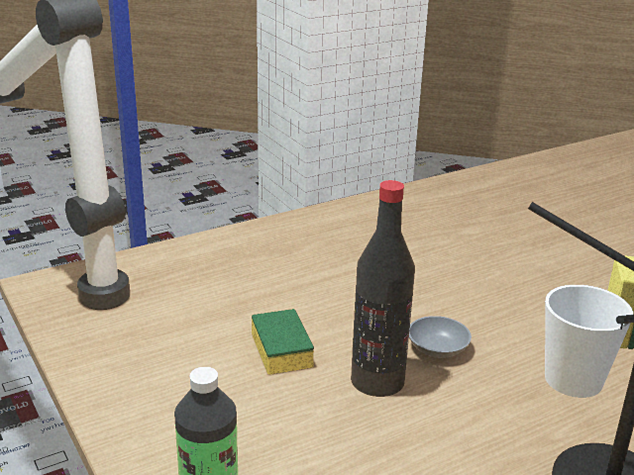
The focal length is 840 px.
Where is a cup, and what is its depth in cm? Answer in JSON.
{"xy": [579, 346], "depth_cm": 84.2}
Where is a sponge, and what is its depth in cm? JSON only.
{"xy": [282, 341], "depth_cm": 119.7}
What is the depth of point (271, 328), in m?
1.227
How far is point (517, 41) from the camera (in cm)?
341.6
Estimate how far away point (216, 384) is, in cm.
91.9
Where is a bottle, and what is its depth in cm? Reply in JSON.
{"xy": [206, 427], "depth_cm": 91.4}
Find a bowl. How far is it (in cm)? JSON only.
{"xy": [439, 336], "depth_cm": 127.4}
